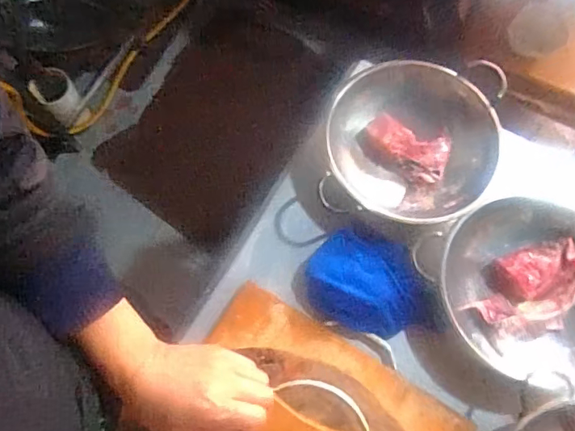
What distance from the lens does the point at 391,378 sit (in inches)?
24.37

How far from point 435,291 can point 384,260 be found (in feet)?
0.247

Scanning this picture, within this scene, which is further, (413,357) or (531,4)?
(531,4)

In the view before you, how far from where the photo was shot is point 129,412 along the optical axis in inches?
17.75

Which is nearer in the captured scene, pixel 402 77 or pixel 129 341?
pixel 129 341

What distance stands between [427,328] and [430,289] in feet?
0.165

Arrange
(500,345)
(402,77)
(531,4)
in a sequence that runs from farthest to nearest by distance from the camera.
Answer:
(531,4) → (402,77) → (500,345)

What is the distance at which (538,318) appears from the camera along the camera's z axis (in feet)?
2.067

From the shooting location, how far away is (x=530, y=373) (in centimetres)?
60.5

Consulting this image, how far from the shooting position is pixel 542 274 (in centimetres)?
64.2

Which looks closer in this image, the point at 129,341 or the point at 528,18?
the point at 129,341

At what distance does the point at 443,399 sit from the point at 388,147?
0.334 meters

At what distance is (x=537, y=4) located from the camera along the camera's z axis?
1.101m

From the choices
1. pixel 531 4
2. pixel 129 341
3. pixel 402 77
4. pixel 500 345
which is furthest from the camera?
pixel 531 4

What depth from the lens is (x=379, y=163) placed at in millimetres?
702

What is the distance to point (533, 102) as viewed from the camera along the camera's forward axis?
1.208m

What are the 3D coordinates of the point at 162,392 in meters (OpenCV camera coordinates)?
(-0.112, 0.159, 0.452)

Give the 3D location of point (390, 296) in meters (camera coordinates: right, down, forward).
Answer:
(0.135, 0.106, 0.651)

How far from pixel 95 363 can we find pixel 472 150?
0.521m

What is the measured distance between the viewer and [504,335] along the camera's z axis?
2.057ft

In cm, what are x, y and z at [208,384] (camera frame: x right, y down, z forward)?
(-7.3, 15.8, 46.9)

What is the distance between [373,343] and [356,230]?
0.483 feet

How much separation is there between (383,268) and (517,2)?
2.641ft
